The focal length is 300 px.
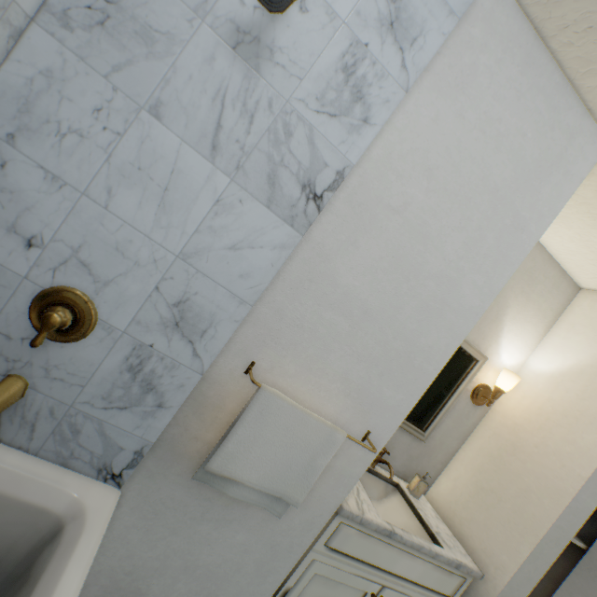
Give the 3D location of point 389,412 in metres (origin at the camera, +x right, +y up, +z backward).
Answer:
(0.33, -0.41, -1.07)

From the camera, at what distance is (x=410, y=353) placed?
104cm

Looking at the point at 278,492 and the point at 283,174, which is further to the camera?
the point at 278,492

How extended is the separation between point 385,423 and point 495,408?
1288 mm

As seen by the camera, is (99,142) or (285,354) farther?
(285,354)

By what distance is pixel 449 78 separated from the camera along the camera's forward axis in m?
0.88

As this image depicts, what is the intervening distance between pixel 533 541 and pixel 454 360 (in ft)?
2.91

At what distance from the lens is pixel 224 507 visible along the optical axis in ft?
3.26

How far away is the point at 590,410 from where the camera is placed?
5.01 ft

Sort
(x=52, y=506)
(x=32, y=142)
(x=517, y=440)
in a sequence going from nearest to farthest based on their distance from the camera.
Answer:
(x=32, y=142) < (x=52, y=506) < (x=517, y=440)

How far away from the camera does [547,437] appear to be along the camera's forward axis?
5.28 feet

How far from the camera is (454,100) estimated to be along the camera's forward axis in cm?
90

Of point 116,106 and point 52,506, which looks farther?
point 52,506

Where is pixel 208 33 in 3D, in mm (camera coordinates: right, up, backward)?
(-216, 636, -715)

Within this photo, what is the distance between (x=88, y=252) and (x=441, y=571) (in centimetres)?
195

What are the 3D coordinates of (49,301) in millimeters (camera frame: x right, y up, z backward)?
(-619, -8, -744)

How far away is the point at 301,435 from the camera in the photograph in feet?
2.91

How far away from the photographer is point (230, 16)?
719 mm

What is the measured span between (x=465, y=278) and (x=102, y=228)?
3.63ft

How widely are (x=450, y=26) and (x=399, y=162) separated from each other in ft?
1.26

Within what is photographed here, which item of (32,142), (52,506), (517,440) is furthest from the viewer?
(517,440)

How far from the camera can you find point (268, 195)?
2.69 ft

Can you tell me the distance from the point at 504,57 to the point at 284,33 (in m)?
0.68
